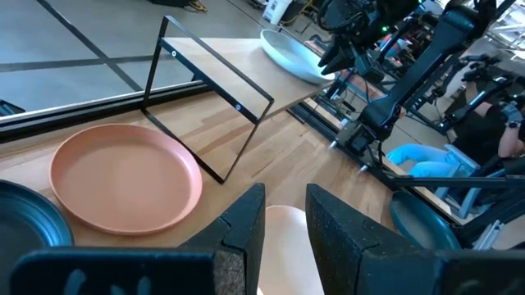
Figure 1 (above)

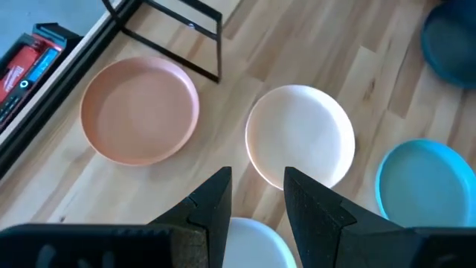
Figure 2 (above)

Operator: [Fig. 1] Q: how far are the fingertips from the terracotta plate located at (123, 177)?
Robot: 32.8 cm
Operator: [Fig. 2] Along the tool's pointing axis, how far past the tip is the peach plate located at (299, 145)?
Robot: 29.2 cm
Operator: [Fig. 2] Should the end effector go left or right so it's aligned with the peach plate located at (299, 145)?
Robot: Right
